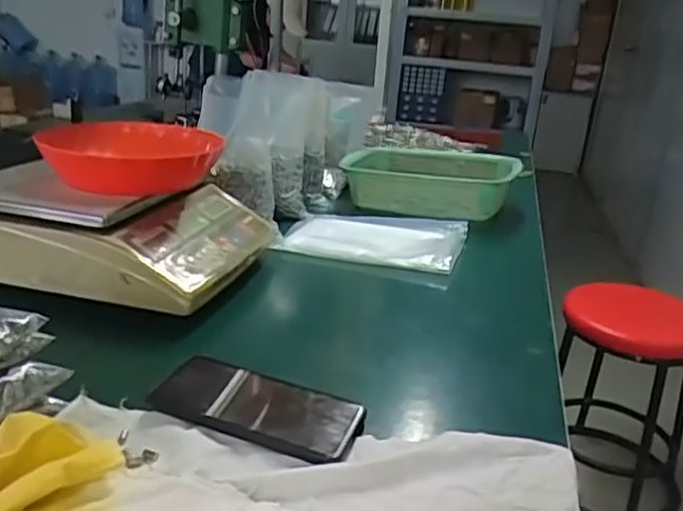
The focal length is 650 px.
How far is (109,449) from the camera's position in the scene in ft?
1.440

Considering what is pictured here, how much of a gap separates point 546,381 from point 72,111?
1473mm

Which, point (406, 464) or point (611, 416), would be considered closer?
point (406, 464)

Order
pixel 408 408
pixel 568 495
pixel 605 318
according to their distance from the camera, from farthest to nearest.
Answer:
1. pixel 605 318
2. pixel 408 408
3. pixel 568 495

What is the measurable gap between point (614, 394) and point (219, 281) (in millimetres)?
1369

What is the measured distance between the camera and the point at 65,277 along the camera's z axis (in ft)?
2.197

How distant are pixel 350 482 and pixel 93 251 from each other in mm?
364

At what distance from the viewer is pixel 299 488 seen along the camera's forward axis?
442 mm

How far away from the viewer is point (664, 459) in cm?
160.0

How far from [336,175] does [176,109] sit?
0.620 m

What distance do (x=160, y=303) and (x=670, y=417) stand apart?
1.361 m

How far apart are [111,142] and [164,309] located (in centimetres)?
28.4

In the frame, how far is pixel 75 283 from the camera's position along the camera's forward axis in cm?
67.0

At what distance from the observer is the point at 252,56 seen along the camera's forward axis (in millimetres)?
2164

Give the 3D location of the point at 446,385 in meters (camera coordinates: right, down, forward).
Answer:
(0.096, 0.119, 0.598)

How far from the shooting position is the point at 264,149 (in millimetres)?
1000

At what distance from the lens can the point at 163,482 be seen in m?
0.429

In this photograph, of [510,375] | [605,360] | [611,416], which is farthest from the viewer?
[611,416]

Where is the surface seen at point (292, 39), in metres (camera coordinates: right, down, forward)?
(-0.202, -0.886, 2.673)

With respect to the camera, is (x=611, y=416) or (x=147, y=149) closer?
(x=147, y=149)

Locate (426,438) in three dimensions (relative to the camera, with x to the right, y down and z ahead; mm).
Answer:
(66, 142, 506)

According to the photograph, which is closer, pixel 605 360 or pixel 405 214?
pixel 405 214

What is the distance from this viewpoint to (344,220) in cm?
100.2
